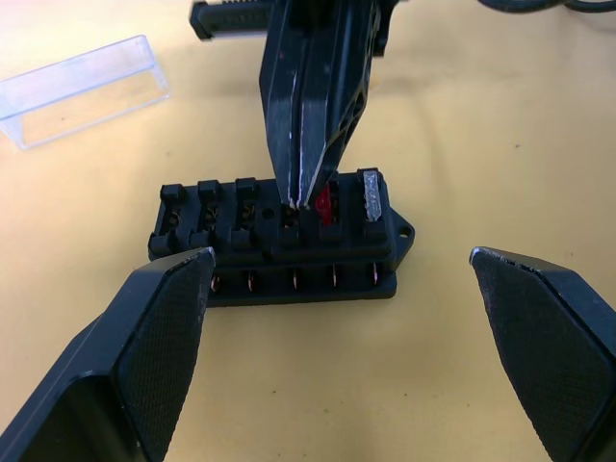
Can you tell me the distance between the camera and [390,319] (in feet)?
0.469

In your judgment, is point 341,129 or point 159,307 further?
point 341,129

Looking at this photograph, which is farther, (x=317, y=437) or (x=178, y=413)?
(x=317, y=437)

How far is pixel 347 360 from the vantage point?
0.448 ft

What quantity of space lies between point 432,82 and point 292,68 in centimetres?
11.9

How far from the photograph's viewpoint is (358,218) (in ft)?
0.451

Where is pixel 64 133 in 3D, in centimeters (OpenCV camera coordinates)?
(-14.2, -5.6, 21.6)

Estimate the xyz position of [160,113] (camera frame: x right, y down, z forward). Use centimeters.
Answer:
(-8.5, -6.7, 21.5)

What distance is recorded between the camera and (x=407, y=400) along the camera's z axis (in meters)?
0.125

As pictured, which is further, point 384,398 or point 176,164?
point 176,164

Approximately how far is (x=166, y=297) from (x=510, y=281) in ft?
0.241

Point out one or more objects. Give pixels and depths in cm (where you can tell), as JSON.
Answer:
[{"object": "red fuse", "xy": [325, 203], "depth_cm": 13.9}, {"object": "clear cover", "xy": [83, 87]}, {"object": "grey fuse", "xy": [372, 197], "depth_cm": 13.7}]

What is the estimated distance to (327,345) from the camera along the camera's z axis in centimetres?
14.1

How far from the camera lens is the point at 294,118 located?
4.43 inches

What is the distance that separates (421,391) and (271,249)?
70 mm

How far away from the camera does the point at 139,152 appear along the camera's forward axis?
7.92 inches

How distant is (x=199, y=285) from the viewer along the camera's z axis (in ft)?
0.303
